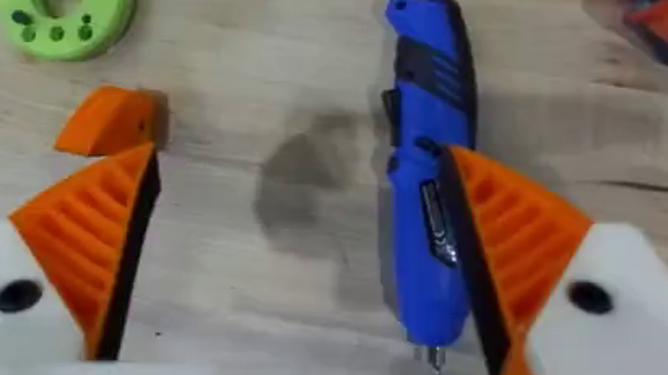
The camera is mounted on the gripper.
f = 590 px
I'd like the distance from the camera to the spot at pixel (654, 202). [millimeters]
377 millimeters

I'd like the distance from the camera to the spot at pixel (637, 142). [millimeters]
375 millimeters

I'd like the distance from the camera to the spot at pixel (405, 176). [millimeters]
344 millimeters

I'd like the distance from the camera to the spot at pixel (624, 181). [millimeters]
377 millimeters

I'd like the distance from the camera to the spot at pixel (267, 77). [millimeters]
379 millimeters

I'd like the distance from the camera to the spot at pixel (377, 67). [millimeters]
376 millimeters

